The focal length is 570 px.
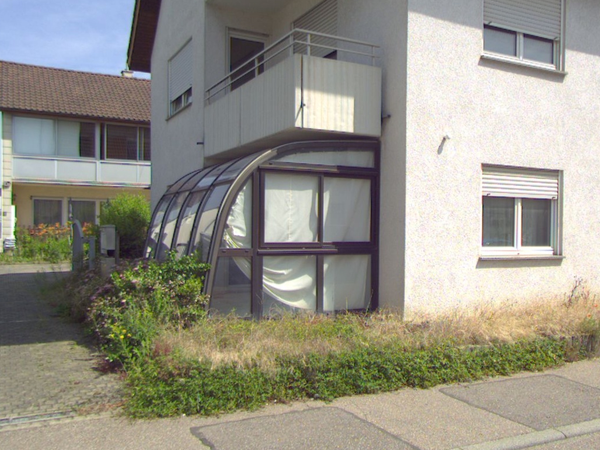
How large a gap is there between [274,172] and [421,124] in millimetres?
2020

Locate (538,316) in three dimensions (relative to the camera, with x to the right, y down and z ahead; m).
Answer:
(3.06, 1.13, 7.25)

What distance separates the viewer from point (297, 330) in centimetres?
615

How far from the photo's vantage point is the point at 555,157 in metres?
8.69

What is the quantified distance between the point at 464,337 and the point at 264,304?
3.14m

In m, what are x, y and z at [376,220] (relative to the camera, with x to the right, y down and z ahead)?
(1.05, -0.05, 7.83)

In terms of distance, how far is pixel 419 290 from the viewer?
7.52 m

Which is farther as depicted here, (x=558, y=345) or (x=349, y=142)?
(x=349, y=142)

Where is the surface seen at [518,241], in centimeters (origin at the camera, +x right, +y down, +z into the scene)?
(326, 25, 846)

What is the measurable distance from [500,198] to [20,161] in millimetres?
20115

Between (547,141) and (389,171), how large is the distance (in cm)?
283

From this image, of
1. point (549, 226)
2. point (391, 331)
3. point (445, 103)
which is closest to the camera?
point (391, 331)

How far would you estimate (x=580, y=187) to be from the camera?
29.4ft

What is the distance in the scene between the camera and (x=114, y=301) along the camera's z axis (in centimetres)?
692

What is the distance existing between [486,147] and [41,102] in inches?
788

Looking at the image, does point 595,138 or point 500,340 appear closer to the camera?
point 500,340

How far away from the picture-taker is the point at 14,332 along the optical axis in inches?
281

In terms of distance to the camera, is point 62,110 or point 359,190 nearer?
point 359,190

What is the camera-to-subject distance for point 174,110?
1209 centimetres

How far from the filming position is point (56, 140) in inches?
932

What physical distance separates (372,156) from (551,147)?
2.97 metres

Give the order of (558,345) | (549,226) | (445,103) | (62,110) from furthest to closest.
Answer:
(62,110), (549,226), (445,103), (558,345)

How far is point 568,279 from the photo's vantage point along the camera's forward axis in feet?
28.9
